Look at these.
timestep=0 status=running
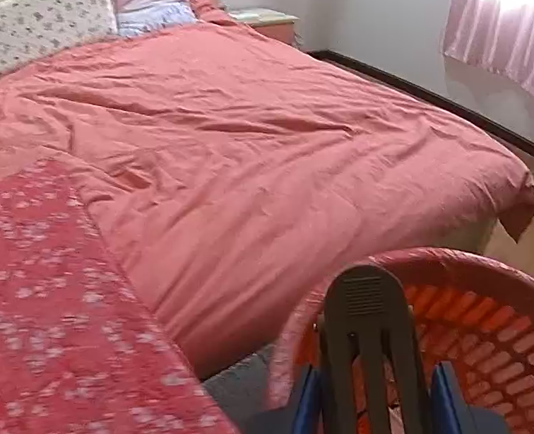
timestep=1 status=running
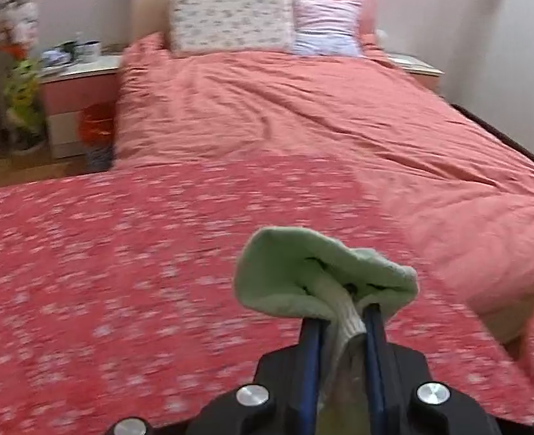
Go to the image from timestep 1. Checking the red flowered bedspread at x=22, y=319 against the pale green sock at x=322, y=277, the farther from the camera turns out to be the red flowered bedspread.
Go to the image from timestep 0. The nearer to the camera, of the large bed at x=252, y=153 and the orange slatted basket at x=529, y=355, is the orange slatted basket.
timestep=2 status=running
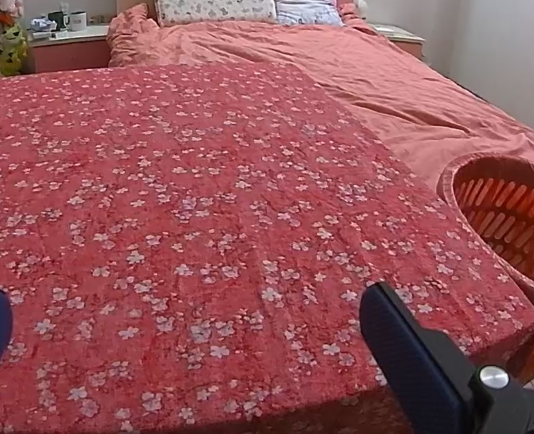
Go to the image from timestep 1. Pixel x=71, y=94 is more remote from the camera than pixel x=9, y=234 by 135.0 centimeters.
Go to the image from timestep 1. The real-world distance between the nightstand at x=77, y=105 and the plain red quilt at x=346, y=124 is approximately 130.7 centimeters.
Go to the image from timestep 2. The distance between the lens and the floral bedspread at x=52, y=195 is 32.2 centimeters.
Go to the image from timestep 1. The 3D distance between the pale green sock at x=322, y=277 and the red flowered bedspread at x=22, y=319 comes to 29.5 centimeters.
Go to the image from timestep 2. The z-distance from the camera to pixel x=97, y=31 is 190.1 centimeters.
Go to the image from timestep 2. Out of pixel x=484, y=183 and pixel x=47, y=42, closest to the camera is pixel x=484, y=183.
